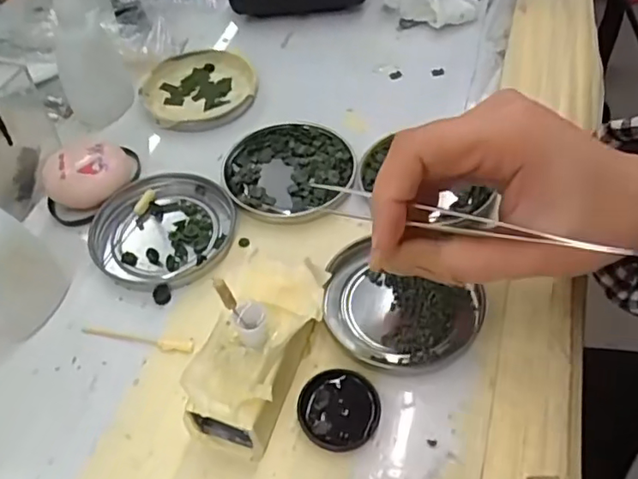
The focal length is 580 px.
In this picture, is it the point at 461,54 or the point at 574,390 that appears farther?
the point at 461,54

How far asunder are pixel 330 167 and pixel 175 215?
0.10 m

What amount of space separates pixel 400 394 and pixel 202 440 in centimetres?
9.0

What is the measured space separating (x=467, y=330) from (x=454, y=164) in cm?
9.7

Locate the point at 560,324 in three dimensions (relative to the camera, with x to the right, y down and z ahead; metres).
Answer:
(0.117, 0.041, 0.282)

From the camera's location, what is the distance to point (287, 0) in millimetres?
476

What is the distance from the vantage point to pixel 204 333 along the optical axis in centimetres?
29.1

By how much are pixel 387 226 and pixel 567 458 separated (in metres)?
0.12

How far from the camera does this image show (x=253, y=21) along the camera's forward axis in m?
0.47

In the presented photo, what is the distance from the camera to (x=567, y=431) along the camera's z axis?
0.25 m

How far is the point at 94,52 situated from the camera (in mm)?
378

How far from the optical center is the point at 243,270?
277 mm

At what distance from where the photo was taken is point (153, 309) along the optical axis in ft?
0.99

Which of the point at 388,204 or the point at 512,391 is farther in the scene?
the point at 512,391

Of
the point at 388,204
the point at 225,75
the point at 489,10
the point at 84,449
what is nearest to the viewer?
the point at 388,204

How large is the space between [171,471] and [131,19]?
371 millimetres

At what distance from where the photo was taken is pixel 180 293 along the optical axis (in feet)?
1.00

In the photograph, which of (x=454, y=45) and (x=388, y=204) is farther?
(x=454, y=45)

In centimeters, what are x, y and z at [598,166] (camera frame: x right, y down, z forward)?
(11.0, -2.8, 22.8)

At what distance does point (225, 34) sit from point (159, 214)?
0.18m

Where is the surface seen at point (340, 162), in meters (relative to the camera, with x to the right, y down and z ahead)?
(0.013, -0.046, 0.352)

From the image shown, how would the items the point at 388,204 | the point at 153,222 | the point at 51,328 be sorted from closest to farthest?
the point at 388,204
the point at 51,328
the point at 153,222

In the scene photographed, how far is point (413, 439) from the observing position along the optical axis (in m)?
0.25
